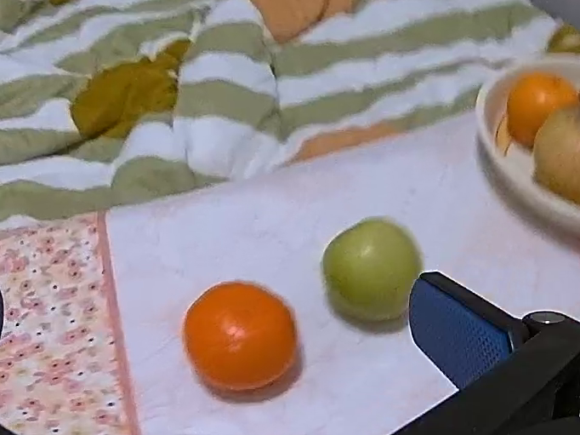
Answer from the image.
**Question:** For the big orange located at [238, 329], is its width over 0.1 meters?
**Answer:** no

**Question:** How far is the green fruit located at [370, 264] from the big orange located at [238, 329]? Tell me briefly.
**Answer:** Estimated: 0.077 meters.

